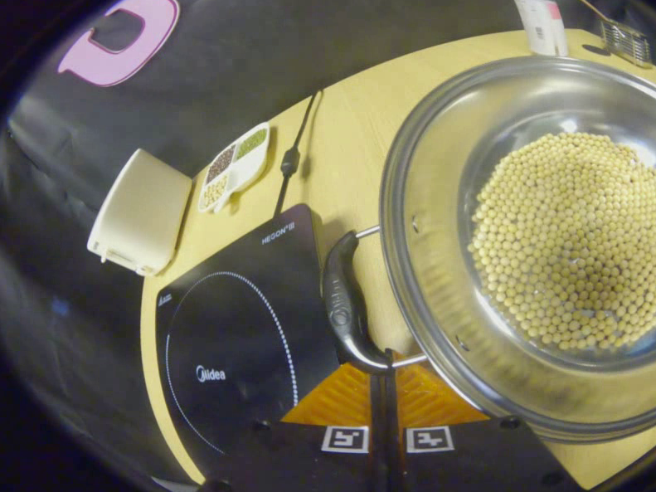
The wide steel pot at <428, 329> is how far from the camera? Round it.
Around 11 centimeters.
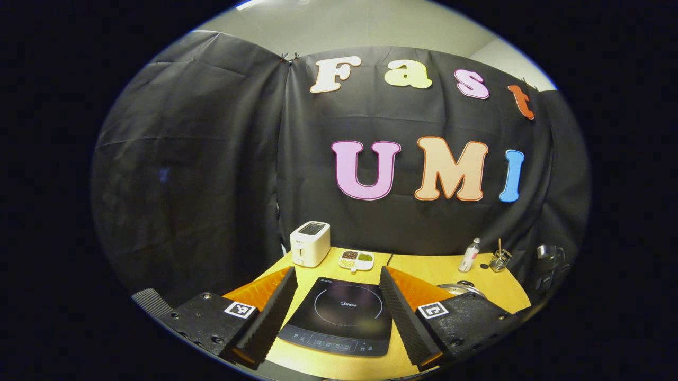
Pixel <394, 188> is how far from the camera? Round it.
Around 71 centimeters.
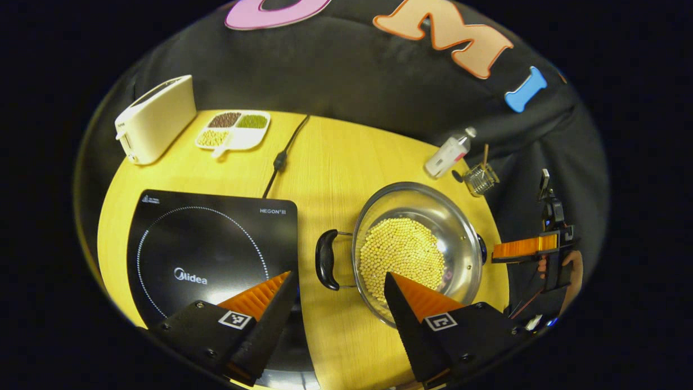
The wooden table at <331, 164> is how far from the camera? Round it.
Around 37 centimeters.
